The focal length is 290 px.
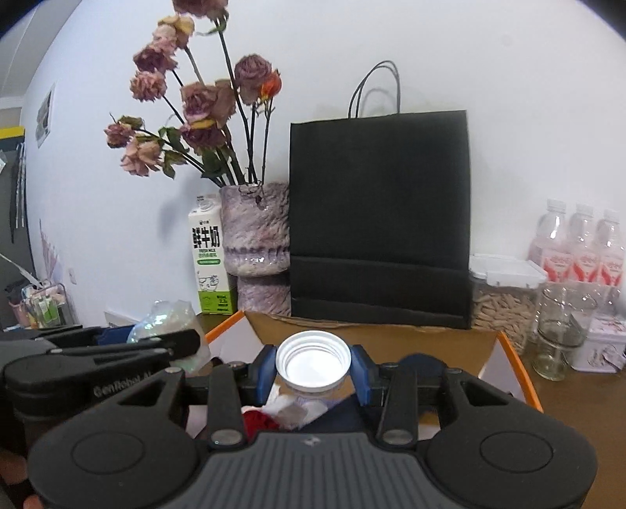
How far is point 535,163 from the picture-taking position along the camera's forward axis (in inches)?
13.42

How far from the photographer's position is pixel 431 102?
382mm

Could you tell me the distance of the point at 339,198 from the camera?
0.390 meters

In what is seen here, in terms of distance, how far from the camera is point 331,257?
415mm

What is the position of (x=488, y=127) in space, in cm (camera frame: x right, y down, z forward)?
(28.0, -24.9, 35.7)

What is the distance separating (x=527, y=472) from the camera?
1.40 inches

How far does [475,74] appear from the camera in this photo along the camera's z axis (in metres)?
0.332

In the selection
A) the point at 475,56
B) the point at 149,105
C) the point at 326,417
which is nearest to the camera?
the point at 326,417

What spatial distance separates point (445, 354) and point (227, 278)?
0.403m

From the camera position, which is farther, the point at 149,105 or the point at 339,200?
the point at 149,105

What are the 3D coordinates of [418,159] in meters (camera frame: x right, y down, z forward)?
(0.131, -0.156, 0.329)

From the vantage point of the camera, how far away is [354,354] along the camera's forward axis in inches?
4.84

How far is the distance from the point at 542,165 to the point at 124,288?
1213mm

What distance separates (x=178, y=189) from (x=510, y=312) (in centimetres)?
74.2

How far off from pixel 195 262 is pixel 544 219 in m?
0.629

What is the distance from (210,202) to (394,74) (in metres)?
0.409

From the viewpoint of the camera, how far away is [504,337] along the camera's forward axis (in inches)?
10.48

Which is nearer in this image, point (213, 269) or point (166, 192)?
point (213, 269)

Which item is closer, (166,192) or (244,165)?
(244,165)

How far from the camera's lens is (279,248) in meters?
0.463

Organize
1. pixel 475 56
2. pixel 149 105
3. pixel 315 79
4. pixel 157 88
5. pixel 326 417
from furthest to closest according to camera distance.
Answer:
pixel 149 105 > pixel 315 79 > pixel 157 88 > pixel 475 56 > pixel 326 417

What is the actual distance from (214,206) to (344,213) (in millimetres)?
265

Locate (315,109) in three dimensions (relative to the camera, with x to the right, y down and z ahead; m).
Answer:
(0.003, -0.314, 0.461)
